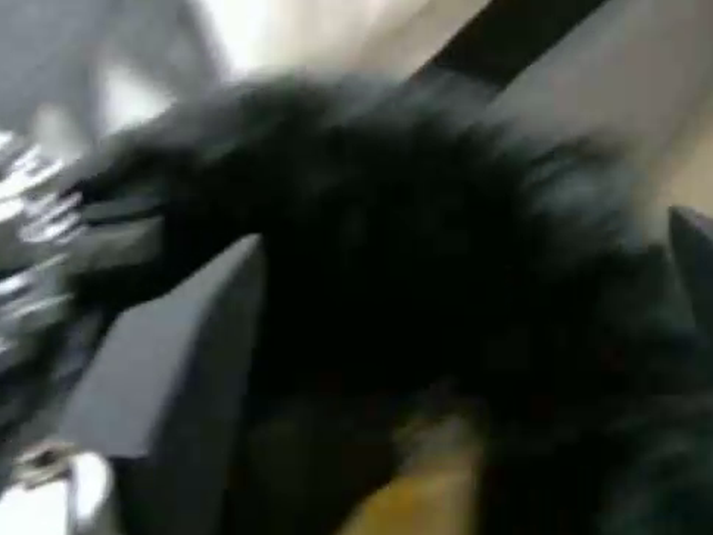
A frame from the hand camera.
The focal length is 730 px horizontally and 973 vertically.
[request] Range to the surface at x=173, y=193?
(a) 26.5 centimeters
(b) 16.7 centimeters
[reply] a
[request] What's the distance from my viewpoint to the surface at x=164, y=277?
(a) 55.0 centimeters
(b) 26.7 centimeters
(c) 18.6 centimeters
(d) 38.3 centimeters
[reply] b
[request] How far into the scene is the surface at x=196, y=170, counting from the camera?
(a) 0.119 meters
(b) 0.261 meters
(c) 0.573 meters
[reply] b
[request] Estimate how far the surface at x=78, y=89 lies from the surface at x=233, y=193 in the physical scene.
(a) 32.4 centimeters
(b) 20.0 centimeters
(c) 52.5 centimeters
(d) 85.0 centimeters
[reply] a
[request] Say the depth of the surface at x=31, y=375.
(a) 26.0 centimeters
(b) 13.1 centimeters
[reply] a
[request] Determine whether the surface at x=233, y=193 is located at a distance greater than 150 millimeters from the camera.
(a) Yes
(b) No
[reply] a
